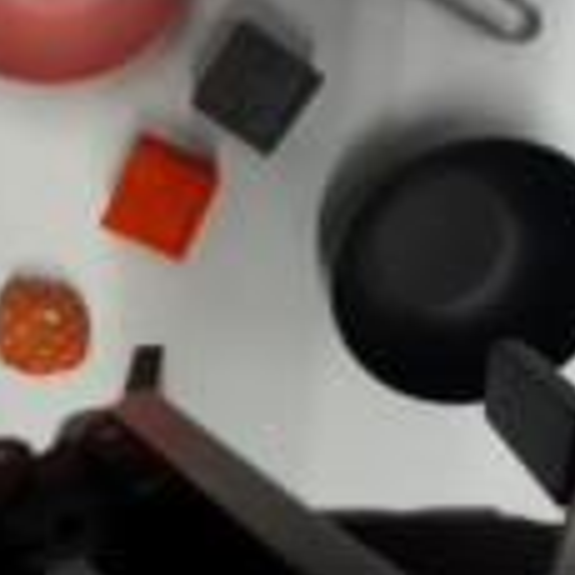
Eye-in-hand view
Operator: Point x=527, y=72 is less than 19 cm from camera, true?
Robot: nope
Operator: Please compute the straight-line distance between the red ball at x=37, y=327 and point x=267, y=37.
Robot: about 23.3 cm
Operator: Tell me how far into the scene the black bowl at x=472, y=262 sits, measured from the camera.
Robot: about 44.7 cm
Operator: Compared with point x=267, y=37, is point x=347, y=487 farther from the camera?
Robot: yep
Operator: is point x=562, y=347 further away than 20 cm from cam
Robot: yep
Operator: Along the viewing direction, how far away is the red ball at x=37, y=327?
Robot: about 38.5 cm
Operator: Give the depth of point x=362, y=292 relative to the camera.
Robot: about 43.8 cm
